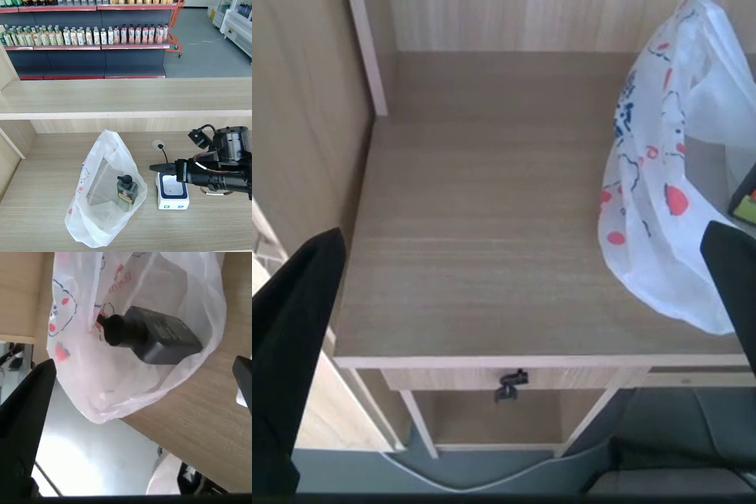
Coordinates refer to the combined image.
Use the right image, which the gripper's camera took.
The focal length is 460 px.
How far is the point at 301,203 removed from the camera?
0.40m

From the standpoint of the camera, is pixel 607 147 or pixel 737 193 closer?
pixel 737 193

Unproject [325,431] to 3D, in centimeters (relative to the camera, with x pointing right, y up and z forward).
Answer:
(-32.1, -32.2, 81.2)

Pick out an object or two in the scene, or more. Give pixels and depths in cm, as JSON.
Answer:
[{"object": "white plastic shopping bag", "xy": [661, 224], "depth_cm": 43.2}]

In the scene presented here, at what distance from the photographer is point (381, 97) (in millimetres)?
568

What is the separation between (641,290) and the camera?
0.42m

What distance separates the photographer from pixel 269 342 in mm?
84

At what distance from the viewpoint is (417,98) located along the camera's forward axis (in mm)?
615

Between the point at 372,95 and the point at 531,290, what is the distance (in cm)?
31.2

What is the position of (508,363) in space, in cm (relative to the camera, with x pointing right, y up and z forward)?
(0.3, -10.4, 43.4)

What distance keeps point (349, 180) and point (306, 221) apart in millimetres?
124

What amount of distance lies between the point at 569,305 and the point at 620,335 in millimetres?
54

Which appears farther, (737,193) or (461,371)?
(737,193)

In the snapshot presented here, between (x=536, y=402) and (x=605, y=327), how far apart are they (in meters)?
0.61

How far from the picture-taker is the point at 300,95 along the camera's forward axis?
389 mm

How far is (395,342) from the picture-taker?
1.382 ft

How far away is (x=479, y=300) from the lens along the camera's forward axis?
1.477 feet

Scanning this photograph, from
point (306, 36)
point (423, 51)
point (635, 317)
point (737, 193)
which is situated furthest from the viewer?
point (423, 51)
